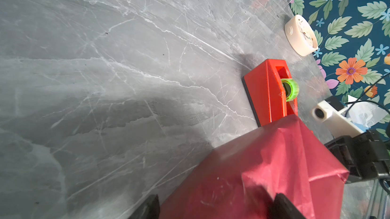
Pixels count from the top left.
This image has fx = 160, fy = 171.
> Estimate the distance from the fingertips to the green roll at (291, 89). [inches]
Approx. 9.4 inches.
